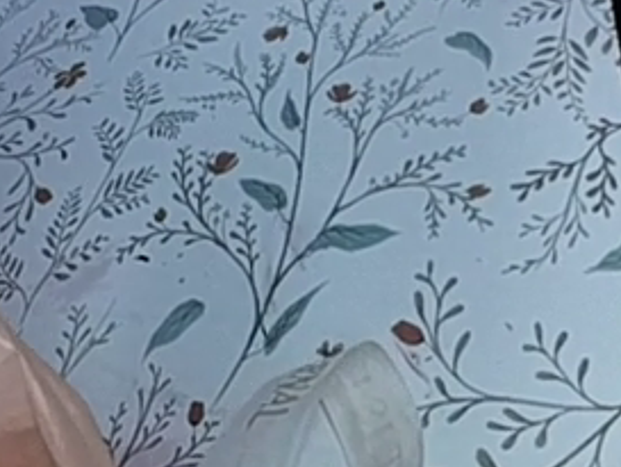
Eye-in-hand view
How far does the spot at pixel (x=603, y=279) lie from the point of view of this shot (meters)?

0.234 meters

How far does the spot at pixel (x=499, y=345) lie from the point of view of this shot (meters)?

0.228 meters

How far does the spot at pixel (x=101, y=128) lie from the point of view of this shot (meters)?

0.332 meters

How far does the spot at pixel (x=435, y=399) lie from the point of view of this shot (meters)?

0.221 meters

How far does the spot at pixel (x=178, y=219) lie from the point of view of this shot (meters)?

0.288 meters

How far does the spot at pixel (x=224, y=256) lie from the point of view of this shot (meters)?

0.272 meters

